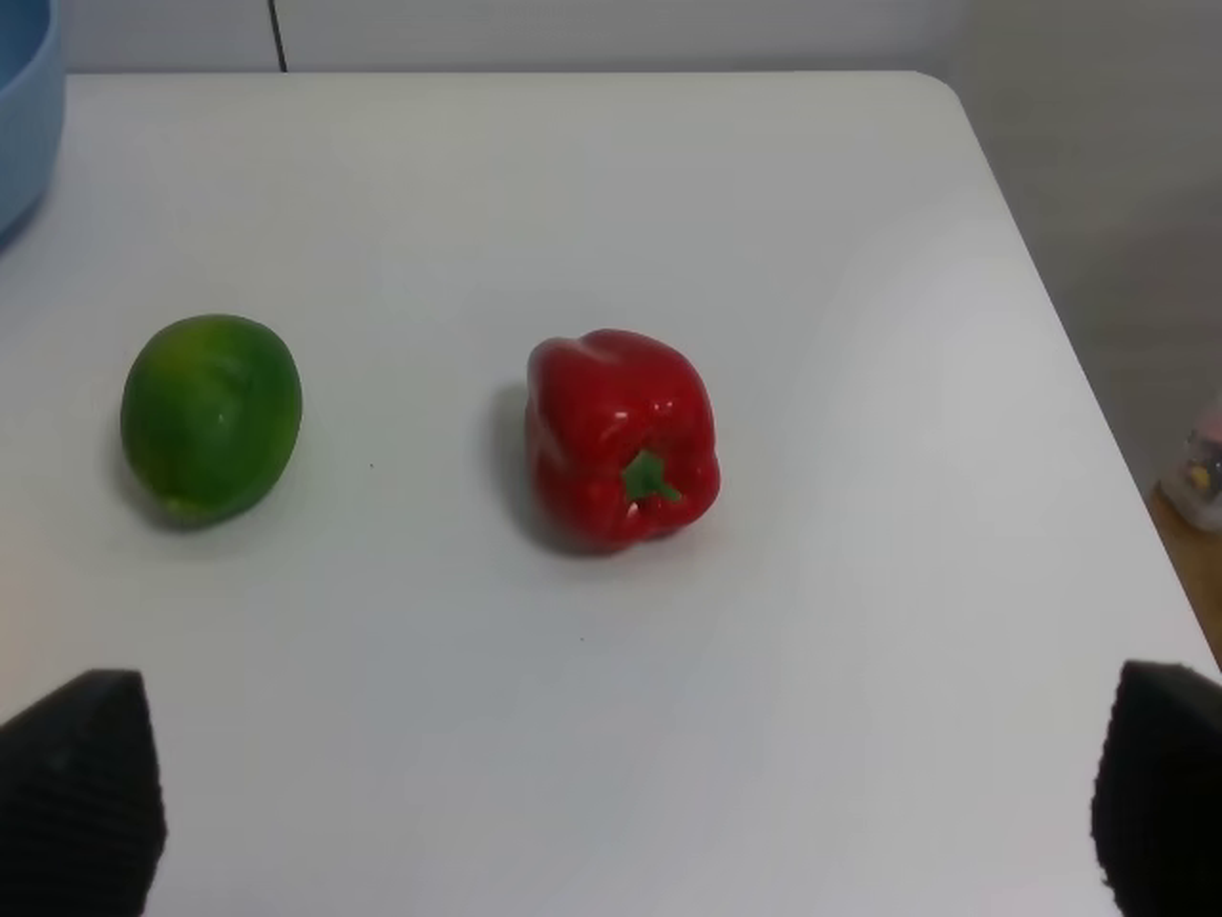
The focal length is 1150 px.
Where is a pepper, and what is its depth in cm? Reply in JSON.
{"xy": [621, 440], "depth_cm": 41.4}
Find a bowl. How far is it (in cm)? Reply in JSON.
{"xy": [31, 65], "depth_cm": 45.7}
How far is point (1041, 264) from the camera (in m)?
0.83
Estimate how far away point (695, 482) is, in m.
0.44
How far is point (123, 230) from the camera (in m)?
0.55
